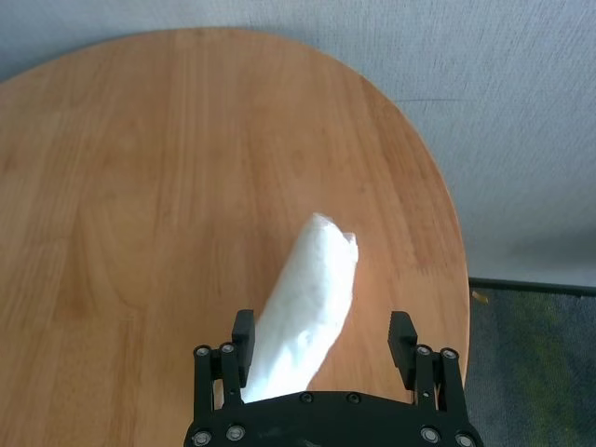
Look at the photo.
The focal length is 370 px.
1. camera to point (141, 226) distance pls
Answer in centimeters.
Roughly 30.4 cm from the viewpoint.
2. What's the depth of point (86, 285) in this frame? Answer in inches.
The camera is 11.2 in from point (86, 285).
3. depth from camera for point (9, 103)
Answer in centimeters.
Looks like 41.5 cm.
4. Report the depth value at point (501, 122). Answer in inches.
I'd estimate 19.6 in.
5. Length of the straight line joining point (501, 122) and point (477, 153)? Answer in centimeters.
Around 6.5 cm.
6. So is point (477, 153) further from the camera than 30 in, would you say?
No.
